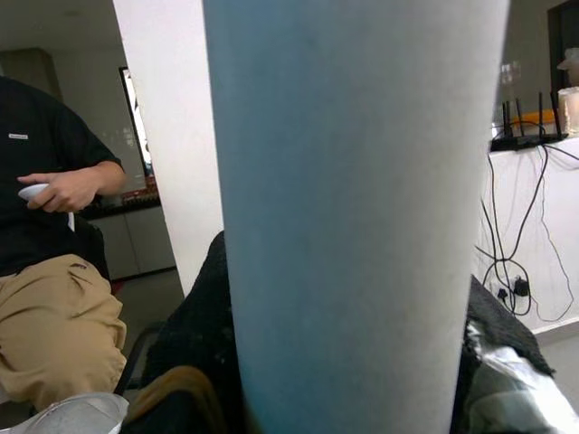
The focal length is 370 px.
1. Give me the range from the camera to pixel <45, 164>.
About 0.898 m from the camera.
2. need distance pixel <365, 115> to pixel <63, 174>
Approximately 0.976 m.
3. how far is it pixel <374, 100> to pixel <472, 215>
approx 0.025 m
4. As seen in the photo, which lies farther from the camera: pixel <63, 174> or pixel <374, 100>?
Pixel <63, 174>, it's more distant.
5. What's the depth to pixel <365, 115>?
I'd say 0.046 m.
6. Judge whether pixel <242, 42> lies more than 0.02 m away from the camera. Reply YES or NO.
YES
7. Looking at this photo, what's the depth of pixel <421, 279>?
It's roughly 0.054 m from the lens.
